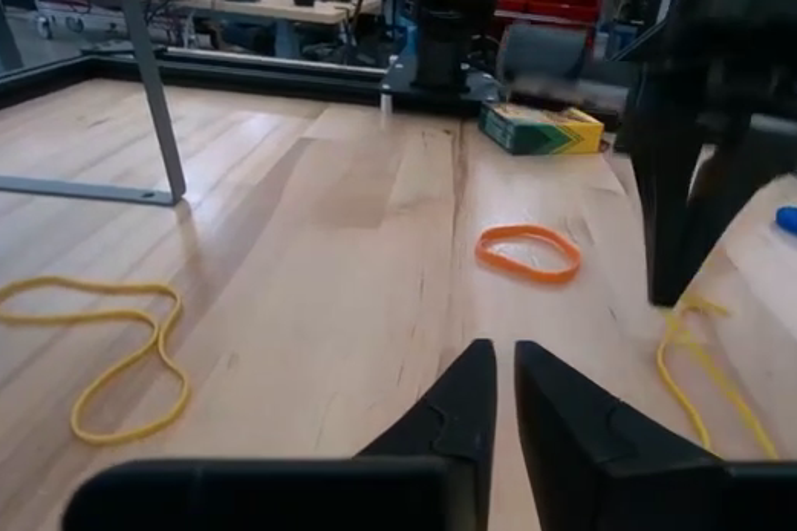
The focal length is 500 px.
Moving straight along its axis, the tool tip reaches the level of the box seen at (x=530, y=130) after 366 millimetres.
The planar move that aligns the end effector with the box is 50 millimetres right and 30 millimetres up.
